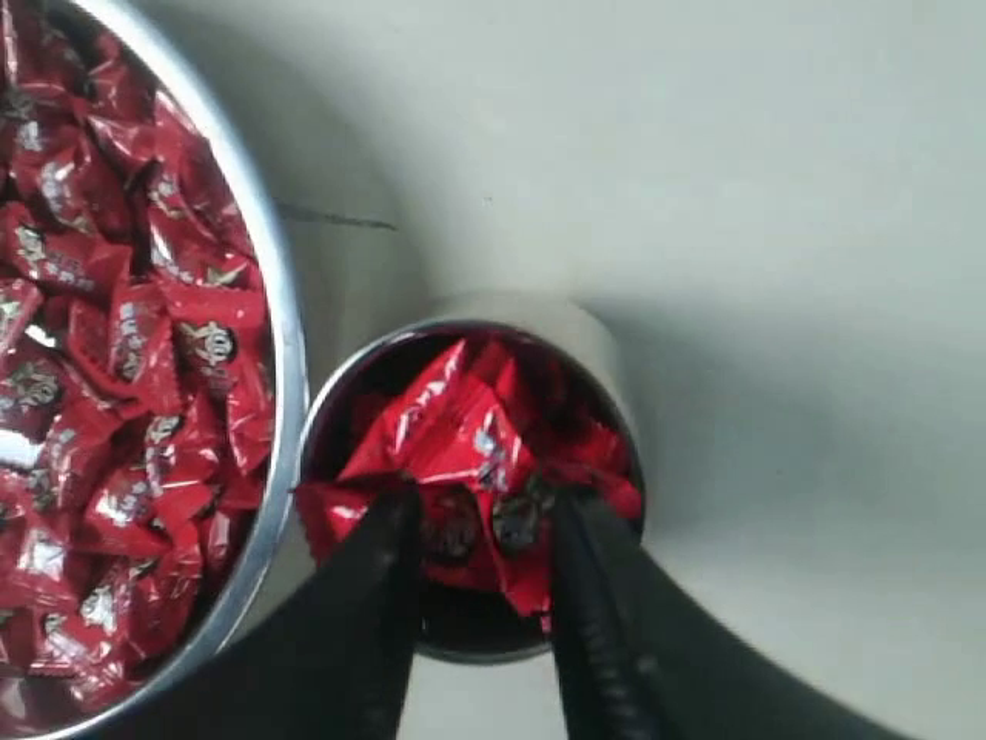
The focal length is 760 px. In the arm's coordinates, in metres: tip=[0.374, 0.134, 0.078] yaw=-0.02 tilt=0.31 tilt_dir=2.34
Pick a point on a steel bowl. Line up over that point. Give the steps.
Steel bowl: at (56, 716)
Going straight down, the gripper lands at: (501, 512)
Error right in the image ≈ -0.137 m
Error up in the image ≈ -0.092 m
Image right, in the arm's axes = (cos(yaw), sin(yaw)) = (cos(-0.02), sin(-0.02)) = (1.000, -0.020)
Image up, in the arm's axes = (-sin(yaw), cos(yaw)) = (0.020, 1.000)
Move = error right × image right + error up × image up = -0.137 × (1.000, -0.020) + (-0.092) × (0.020, 1.000) = (-0.139, -0.089) m
Goal = tip + move = (0.374, 0.134) + (-0.139, -0.089) = (0.235, 0.045) m
Length of the move = √((-0.139)² + (-0.089)²) = 0.165 m
Lined up to begin with (within 0.02 m)? 0.165 ≥ 0.02, so no
